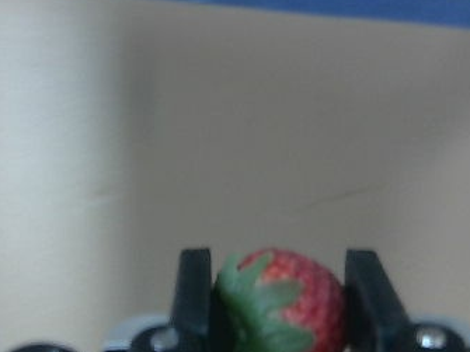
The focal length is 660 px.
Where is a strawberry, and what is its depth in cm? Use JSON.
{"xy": [279, 298], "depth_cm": 13.1}
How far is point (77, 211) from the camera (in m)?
0.218
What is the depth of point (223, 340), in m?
0.132
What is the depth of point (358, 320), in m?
0.125
